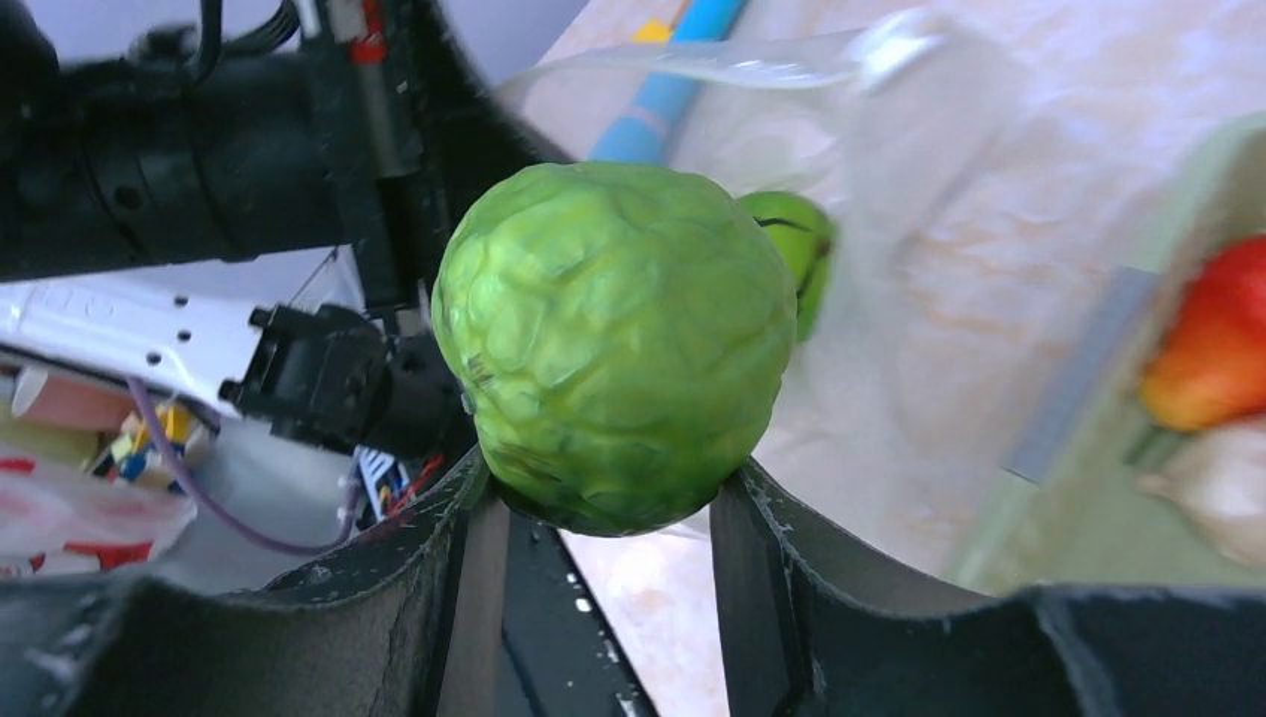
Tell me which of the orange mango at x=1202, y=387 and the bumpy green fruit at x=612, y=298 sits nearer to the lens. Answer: the bumpy green fruit
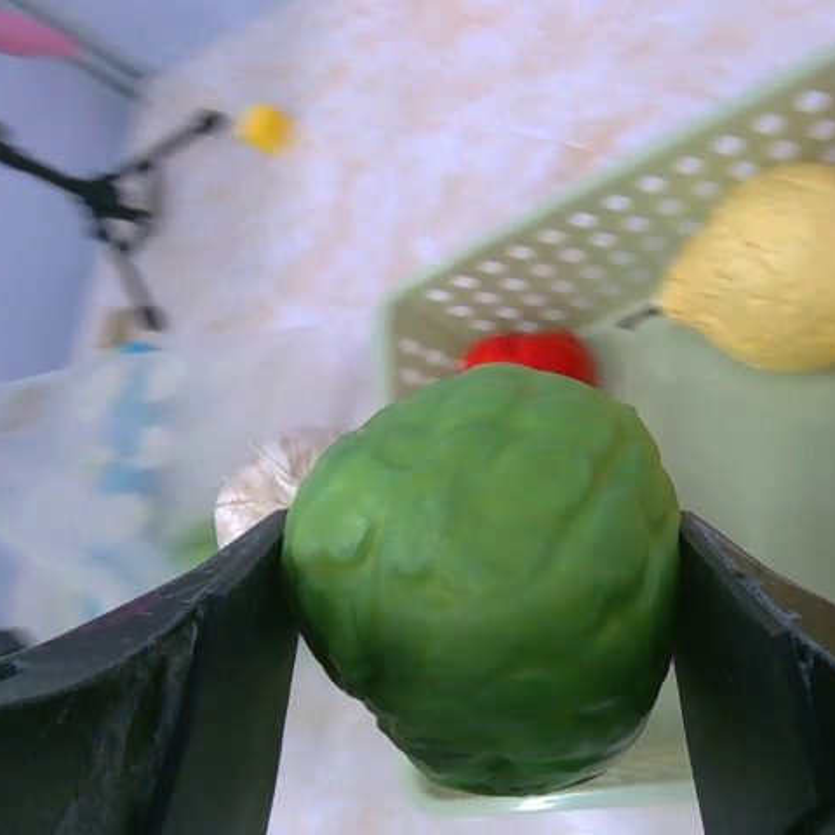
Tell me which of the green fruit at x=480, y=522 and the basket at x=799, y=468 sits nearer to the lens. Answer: the green fruit
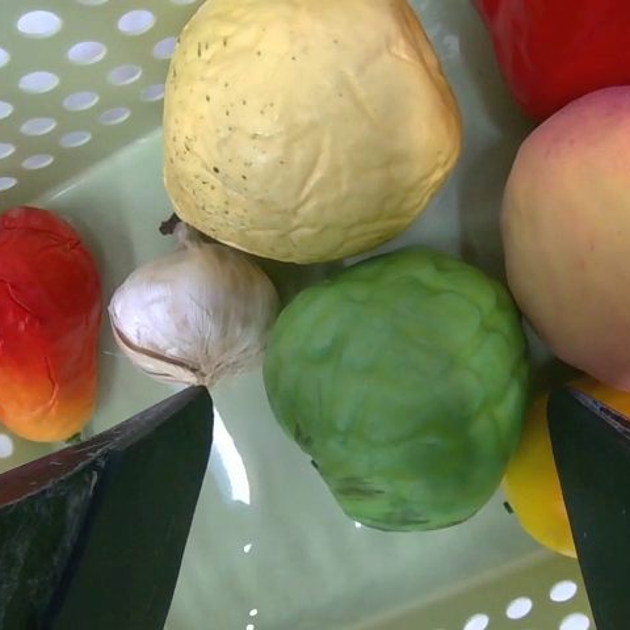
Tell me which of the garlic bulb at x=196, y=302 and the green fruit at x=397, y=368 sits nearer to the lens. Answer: the green fruit
